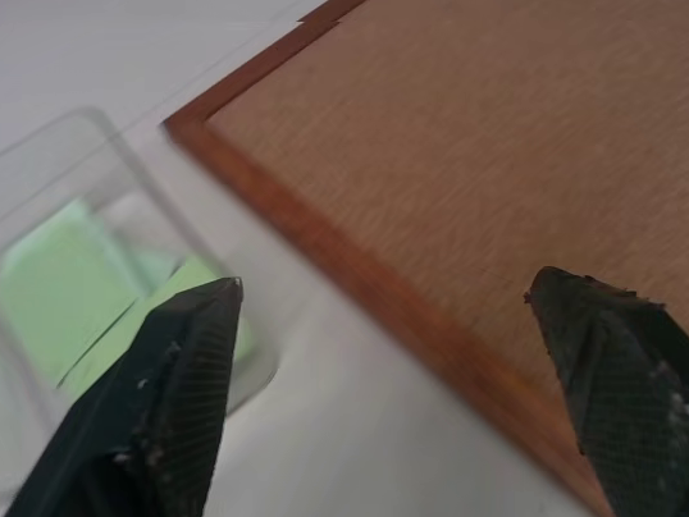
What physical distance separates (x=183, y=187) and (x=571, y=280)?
23.7 centimetres

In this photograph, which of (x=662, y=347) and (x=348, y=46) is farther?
(x=348, y=46)

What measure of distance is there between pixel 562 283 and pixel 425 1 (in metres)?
0.281

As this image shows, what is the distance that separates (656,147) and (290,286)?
18.2 centimetres

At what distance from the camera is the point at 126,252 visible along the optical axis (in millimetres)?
247

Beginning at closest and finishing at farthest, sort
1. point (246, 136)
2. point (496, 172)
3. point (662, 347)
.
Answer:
point (662, 347) → point (496, 172) → point (246, 136)

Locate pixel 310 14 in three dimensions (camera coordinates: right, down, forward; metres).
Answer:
(-0.023, -0.166, 0.335)

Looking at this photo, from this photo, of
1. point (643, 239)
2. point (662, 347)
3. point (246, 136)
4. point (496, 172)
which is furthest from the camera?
point (246, 136)

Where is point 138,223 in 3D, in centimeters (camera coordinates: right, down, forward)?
(-11.2, -1.9, 27.3)

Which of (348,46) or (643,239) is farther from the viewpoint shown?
(348,46)

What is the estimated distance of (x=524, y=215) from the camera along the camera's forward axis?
0.725ft

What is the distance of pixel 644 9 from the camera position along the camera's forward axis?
0.275 m

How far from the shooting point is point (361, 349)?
0.704 feet

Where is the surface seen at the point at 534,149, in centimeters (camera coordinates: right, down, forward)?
(9.2, -5.3, 23.9)

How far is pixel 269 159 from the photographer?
0.877 ft

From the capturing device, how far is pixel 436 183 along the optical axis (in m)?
0.240

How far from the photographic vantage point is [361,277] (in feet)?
0.725

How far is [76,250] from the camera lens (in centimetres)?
24.8

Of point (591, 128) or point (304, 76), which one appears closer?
point (591, 128)

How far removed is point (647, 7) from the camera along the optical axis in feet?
0.907

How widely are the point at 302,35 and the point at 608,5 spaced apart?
0.608ft

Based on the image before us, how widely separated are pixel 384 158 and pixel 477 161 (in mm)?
46

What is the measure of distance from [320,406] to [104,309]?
109 mm
